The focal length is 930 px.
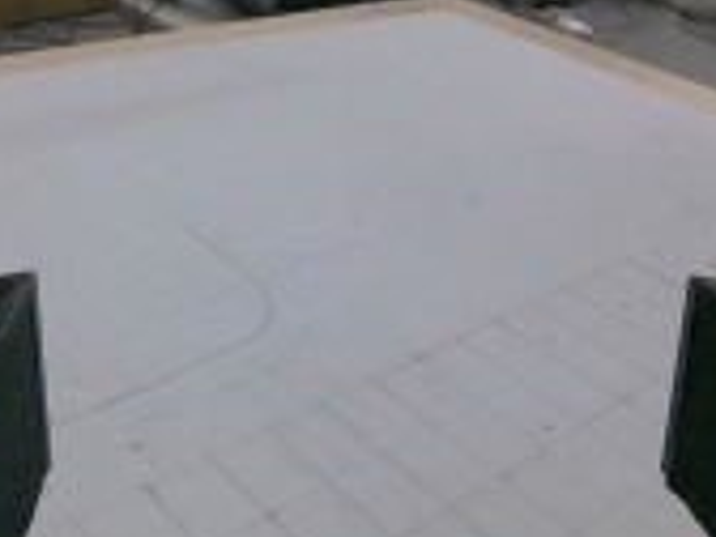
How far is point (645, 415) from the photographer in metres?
0.28

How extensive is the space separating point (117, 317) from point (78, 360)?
2.4 cm

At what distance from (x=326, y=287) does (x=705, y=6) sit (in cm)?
358.4

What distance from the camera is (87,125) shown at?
1.287 feet

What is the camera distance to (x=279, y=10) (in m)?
2.52

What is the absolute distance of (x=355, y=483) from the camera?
0.773ft

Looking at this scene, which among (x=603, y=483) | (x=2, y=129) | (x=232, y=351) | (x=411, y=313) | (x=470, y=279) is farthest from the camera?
(x=2, y=129)

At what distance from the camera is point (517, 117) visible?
0.48 meters

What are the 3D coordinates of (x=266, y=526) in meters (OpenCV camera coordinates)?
(-0.022, 0.062, 0.218)

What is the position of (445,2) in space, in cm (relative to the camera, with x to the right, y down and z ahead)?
(6.3, -19.9, 70.6)

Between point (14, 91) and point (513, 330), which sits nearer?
point (513, 330)

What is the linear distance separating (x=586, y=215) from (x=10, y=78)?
0.27 meters

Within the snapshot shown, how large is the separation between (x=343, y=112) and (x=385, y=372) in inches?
7.89

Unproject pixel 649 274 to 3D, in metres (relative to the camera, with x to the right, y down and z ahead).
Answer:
(0.107, 0.003, 0.355)

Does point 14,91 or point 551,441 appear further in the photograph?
point 14,91

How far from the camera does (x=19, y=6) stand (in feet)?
7.70

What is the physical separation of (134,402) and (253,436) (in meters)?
0.03

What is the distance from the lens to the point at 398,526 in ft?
0.74

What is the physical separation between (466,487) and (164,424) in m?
0.08

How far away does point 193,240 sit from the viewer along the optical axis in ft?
1.07

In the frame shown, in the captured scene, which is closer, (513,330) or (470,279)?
(513,330)

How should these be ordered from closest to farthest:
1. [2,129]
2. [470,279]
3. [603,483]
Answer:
[603,483] → [470,279] → [2,129]

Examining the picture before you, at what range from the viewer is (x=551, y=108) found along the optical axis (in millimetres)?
492
